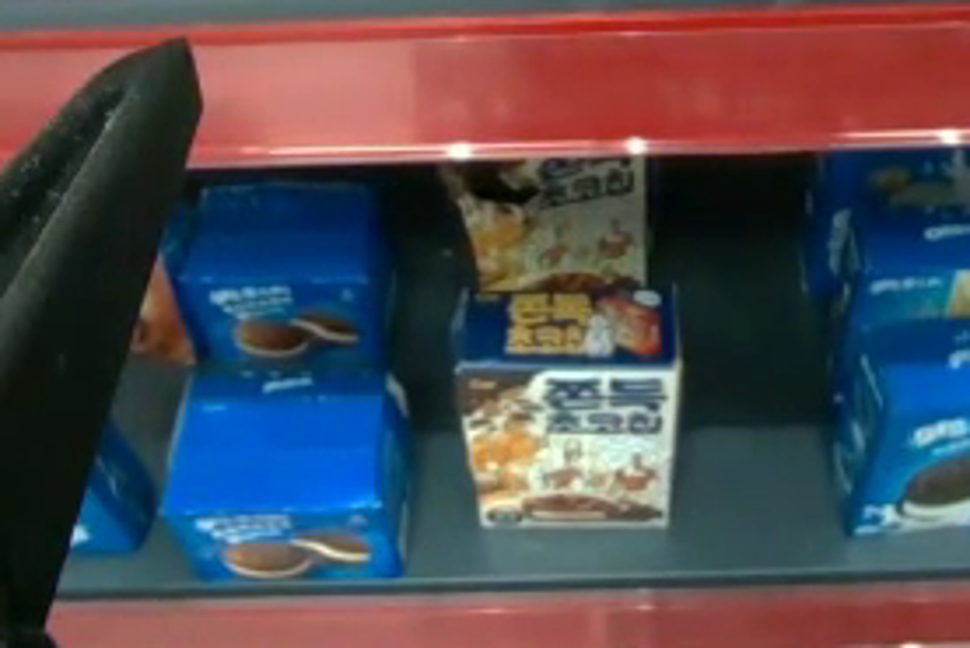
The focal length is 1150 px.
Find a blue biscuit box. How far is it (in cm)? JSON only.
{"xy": [288, 453], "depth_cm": 60.9}
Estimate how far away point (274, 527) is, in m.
0.603
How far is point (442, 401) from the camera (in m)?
0.735
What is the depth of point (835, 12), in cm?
30.9
